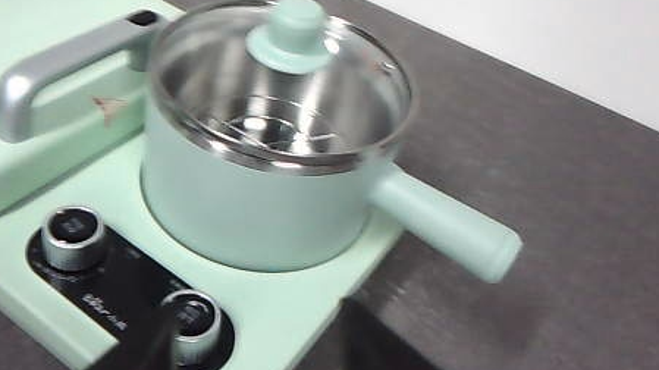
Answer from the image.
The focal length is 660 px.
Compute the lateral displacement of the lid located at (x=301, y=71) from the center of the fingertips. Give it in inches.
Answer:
0.9 right
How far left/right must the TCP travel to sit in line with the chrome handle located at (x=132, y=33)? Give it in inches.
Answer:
3.2 left
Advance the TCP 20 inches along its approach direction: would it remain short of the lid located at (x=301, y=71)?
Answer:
no
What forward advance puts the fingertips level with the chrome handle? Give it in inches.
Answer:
12.8
